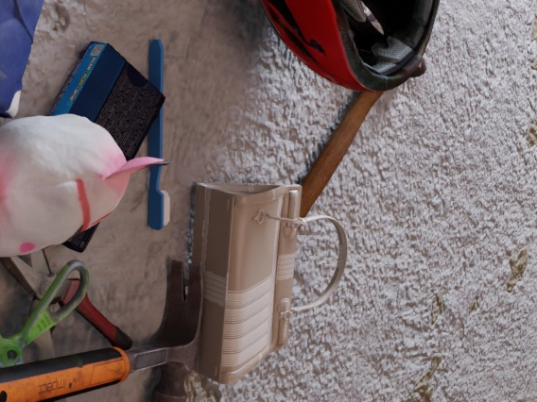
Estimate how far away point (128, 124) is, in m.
0.671
